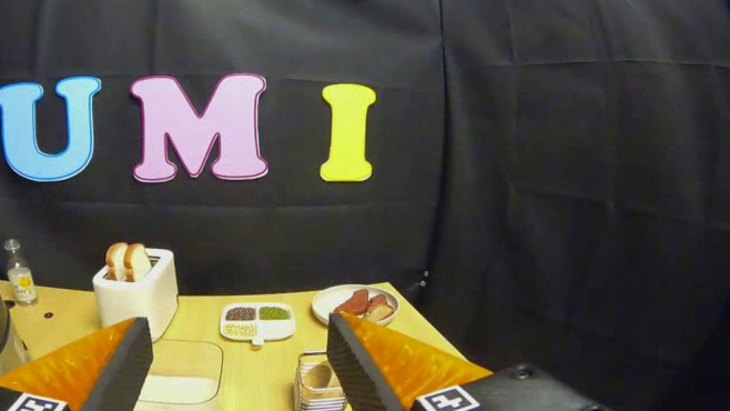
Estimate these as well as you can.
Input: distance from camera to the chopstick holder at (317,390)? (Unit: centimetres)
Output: 42.5
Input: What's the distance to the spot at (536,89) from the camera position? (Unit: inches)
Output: 35.5
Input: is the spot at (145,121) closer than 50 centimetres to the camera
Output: no
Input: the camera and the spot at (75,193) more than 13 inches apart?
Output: yes
